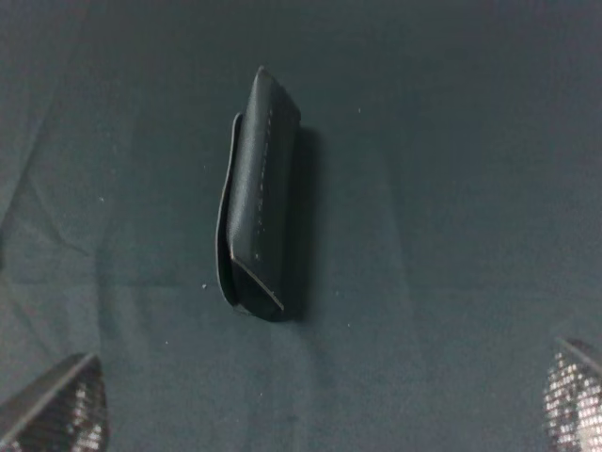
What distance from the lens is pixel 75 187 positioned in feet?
1.497

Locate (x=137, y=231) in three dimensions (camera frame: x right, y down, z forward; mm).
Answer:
(-126, 3, 437)

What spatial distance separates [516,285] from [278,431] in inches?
7.86

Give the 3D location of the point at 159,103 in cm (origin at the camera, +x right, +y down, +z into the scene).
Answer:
(-12.6, -10.9, 50.5)

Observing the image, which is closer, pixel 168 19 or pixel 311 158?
pixel 311 158

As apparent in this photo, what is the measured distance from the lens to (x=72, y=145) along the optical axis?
478 mm

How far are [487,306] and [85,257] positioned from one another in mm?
295

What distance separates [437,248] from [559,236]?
0.094 metres

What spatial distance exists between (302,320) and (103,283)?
0.477ft

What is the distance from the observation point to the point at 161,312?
40.5cm

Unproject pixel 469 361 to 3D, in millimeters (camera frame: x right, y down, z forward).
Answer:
(114, 91, 393)

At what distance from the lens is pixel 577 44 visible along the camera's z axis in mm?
551

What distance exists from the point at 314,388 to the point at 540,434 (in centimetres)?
14.6

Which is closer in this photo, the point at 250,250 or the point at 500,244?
the point at 250,250

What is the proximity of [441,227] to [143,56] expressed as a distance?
313mm

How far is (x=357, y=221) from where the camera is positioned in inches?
17.54

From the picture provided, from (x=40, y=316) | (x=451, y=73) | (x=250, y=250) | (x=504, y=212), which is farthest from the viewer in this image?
(x=451, y=73)

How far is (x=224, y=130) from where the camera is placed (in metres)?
0.490

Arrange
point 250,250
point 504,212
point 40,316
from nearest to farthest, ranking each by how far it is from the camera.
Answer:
1. point 250,250
2. point 40,316
3. point 504,212

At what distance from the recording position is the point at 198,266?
1.387ft

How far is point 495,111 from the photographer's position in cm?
50.7

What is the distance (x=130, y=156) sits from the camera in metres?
0.473
